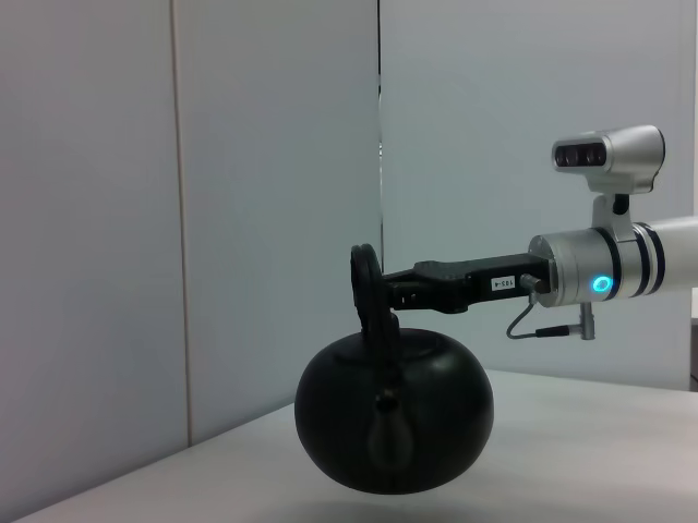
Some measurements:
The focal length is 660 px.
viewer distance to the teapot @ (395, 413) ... 39.6 centimeters
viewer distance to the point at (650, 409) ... 72.0 centimeters
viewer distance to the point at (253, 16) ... 70.2 centimeters
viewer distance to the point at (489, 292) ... 49.0 centimeters
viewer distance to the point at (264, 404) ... 73.3 centimeters
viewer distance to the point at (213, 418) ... 66.5 centimeters
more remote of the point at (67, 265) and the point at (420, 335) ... the point at (67, 265)
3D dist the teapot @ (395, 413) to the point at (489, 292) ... 13.9 centimeters
